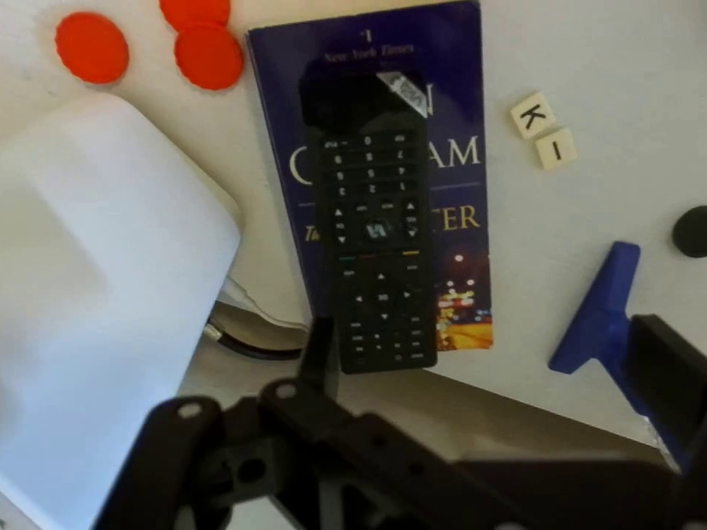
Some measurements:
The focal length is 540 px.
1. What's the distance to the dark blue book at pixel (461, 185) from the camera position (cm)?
27.5 cm
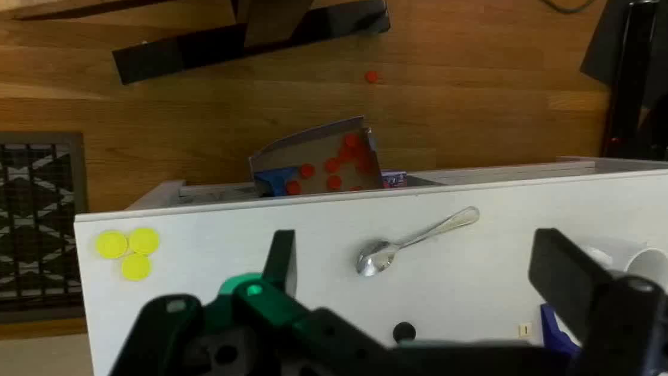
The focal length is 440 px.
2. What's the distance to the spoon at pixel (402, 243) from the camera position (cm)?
58.3 cm
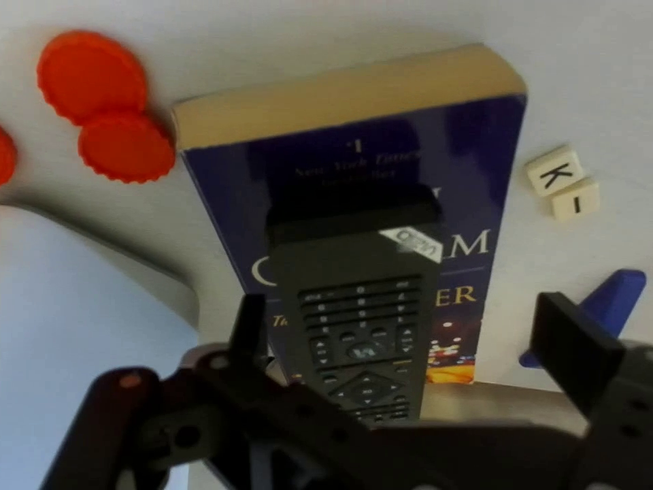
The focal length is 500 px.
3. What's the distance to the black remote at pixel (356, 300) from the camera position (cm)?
17.3 cm
